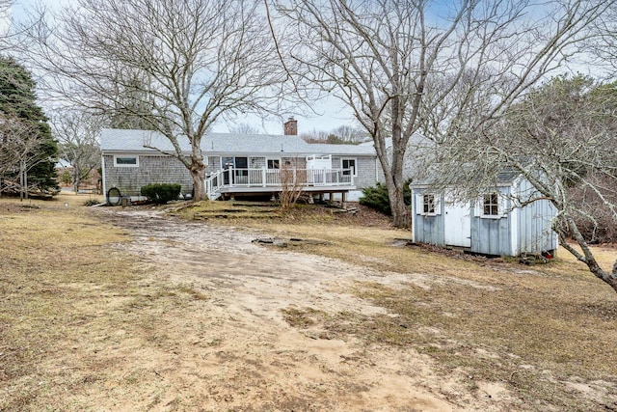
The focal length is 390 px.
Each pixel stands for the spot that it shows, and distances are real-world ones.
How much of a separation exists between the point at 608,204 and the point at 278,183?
1379cm

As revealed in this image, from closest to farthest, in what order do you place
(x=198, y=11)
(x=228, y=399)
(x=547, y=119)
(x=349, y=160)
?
(x=228, y=399) → (x=547, y=119) → (x=198, y=11) → (x=349, y=160)

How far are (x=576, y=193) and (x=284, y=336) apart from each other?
764 centimetres

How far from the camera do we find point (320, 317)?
12.7 ft

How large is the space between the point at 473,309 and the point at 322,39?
10.6m

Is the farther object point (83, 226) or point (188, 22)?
point (188, 22)

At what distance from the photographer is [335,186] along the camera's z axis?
1823 cm

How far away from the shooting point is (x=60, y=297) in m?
3.63

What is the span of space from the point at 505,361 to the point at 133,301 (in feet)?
11.1

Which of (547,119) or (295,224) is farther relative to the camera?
(295,224)

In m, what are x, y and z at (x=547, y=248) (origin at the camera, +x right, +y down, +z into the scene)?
(6.00, 1.07, 9.70)

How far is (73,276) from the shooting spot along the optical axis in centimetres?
447

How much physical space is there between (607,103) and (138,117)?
14.8 m

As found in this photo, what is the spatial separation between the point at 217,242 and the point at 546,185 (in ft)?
20.8

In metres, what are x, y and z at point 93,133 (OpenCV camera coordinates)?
(-17.63, -5.92, 31.56)

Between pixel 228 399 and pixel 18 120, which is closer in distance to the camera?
pixel 228 399

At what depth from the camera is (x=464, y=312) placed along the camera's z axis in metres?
4.66

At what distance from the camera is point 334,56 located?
13.3 meters

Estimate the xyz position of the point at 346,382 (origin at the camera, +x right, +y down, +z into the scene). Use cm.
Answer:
(25, 114, 250)

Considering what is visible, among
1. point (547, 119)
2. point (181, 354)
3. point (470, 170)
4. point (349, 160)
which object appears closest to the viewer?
point (181, 354)

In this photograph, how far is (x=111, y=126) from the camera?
27.5 m

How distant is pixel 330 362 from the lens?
2793 millimetres

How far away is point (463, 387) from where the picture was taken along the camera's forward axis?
8.56 feet
